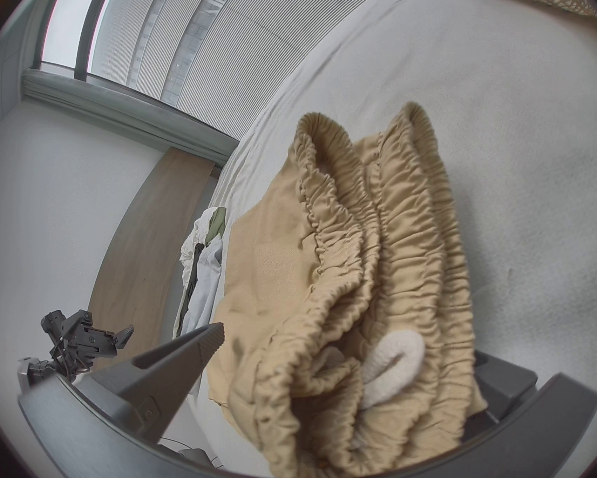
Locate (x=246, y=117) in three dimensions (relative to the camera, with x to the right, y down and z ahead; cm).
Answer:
(-37.3, -85.3, 111.2)

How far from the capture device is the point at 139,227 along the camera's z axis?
830 mm

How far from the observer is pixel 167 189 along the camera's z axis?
1001 mm

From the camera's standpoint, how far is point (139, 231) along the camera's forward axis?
82.4 centimetres

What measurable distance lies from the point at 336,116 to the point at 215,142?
4.270 ft

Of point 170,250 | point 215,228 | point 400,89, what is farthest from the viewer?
point 170,250

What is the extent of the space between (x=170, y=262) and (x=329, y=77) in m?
1.054

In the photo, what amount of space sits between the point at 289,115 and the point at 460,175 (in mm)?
378

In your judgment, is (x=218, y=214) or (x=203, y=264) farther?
(x=218, y=214)

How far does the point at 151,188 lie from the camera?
3.090 ft

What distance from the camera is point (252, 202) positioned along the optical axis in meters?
0.337

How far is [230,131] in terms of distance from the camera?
120.4 cm

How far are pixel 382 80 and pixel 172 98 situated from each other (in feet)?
4.859

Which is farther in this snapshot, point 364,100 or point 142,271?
point 142,271

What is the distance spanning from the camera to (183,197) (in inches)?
41.18

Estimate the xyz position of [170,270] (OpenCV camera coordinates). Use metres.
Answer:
(-0.685, 0.172, 0.854)

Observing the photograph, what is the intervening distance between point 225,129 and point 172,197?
638 millimetres

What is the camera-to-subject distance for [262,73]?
2.822 ft

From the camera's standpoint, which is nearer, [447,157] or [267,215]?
[447,157]

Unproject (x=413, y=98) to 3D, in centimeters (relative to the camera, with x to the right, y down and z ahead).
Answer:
(8.5, -10.5, 9.8)

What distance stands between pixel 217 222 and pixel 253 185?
228mm

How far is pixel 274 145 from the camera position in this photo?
349mm

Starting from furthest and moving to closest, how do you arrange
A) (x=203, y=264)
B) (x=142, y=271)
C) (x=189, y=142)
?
(x=189, y=142) > (x=142, y=271) > (x=203, y=264)
